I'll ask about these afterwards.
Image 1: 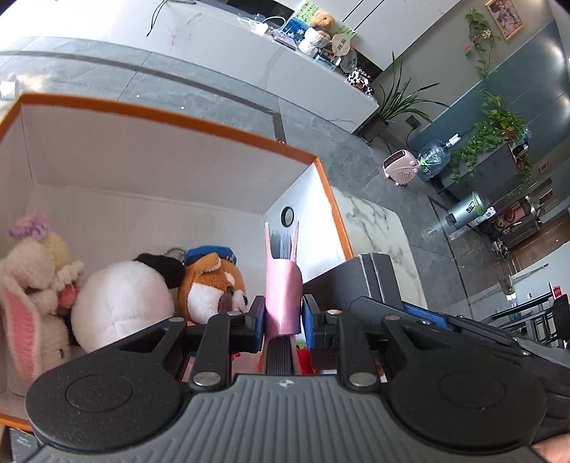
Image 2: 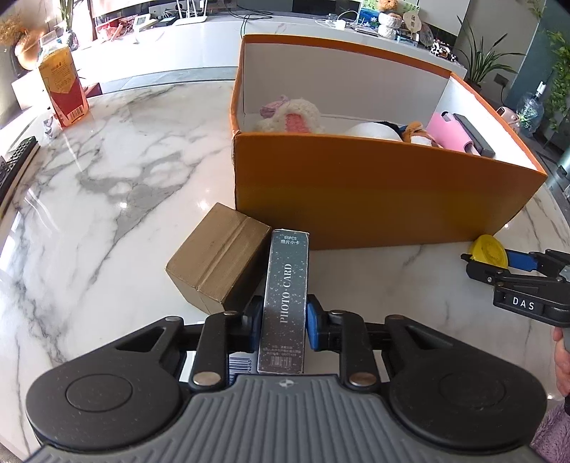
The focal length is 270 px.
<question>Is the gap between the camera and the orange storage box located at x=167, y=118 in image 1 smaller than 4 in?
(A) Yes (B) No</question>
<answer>B</answer>
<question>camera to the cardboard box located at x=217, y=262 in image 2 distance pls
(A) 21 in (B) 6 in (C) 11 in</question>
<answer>B</answer>
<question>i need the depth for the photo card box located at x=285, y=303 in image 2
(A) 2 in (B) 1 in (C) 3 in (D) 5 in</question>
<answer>D</answer>
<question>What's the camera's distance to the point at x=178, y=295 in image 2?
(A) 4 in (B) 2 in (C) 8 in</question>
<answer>C</answer>
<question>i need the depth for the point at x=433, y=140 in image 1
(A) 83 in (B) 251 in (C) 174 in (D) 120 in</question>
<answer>A</answer>
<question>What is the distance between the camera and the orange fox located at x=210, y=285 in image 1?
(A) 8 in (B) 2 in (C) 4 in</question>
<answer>A</answer>
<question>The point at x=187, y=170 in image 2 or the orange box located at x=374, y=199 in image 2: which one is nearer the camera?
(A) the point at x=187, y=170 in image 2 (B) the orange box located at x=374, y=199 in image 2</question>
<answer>B</answer>
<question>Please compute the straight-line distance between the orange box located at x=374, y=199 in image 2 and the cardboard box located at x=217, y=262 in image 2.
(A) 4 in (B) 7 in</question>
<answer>A</answer>
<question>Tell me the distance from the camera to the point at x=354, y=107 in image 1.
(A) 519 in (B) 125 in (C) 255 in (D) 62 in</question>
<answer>D</answer>
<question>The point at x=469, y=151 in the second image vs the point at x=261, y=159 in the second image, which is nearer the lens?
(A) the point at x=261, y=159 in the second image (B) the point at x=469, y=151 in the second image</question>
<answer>A</answer>
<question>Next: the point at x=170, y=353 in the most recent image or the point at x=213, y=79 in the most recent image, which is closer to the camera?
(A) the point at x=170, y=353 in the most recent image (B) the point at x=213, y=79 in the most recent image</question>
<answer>A</answer>
